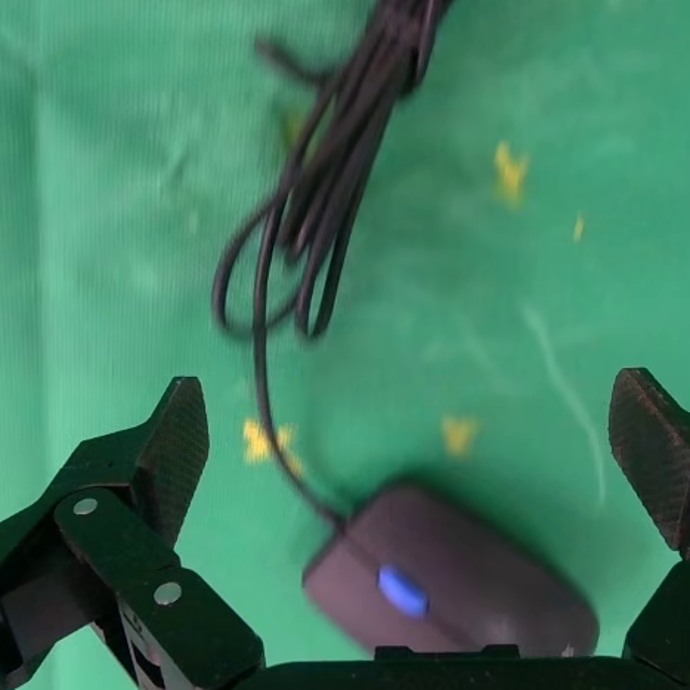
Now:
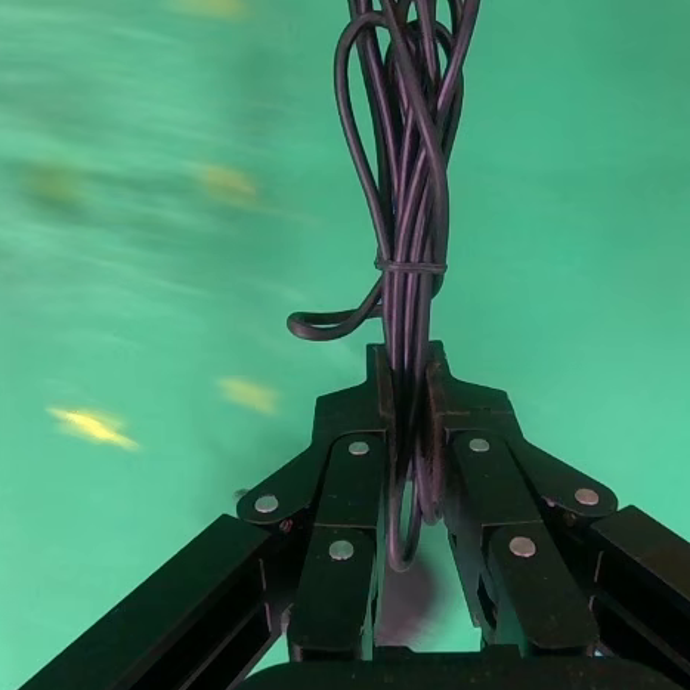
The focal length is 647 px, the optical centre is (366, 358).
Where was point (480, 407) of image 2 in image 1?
on the gripper
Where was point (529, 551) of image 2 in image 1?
on the gripper
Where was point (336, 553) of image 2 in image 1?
on the gripper
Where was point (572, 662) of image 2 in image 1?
on the gripper
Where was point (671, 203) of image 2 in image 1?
out of view
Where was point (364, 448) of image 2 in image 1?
on the gripper
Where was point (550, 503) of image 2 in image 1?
on the gripper
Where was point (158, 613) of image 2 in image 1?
on the gripper
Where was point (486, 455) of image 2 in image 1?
on the gripper
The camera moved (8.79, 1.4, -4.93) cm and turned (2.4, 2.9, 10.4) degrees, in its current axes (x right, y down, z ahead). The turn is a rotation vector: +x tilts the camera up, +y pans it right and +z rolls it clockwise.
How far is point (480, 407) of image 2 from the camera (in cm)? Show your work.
Same point in image 1: it moves with the camera, so can't triangulate
Depth ≈ 12.9 cm
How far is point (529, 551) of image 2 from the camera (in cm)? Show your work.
Same point in image 1: it moves with the camera, so can't triangulate
Depth ≈ 8.8 cm
